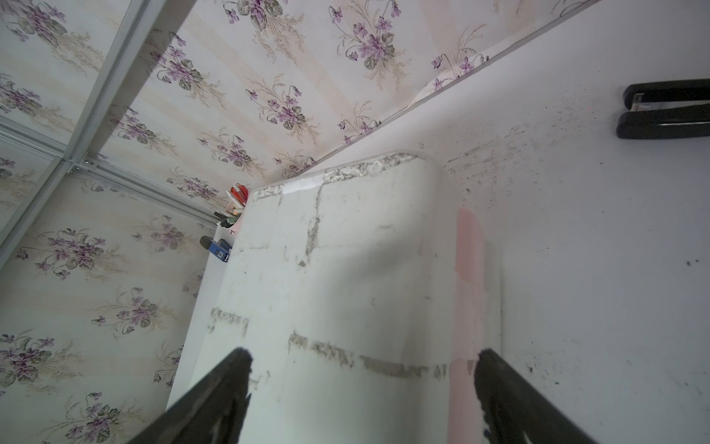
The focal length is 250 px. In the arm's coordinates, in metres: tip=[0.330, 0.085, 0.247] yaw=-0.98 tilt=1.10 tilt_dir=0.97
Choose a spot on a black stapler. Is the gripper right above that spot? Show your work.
Black stapler: at (652, 93)
Spot straight below the gripper: (383, 363)
Error right in the image ≈ 0.212 m
Error up in the image ≈ 0.233 m
Image right, in the arm's axes = (cos(yaw), sin(yaw)) = (cos(-0.98), sin(-0.98)) = (0.557, -0.830)
Image up, in the arm's axes = (-sin(yaw), cos(yaw)) = (0.830, 0.557)
Move = error right * image right + error up * image up = 0.212 * (0.557, -0.830) + 0.233 * (0.830, 0.557) = (0.311, -0.046) m
New position = tip + move = (0.330, 0.085) + (0.311, -0.046) = (0.641, 0.039) m
Distance to move = sqrt(0.311^2 + (-0.046)^2) = 0.314 m
Lined up (within 0.02 m)? 0.314 >= 0.02, so no
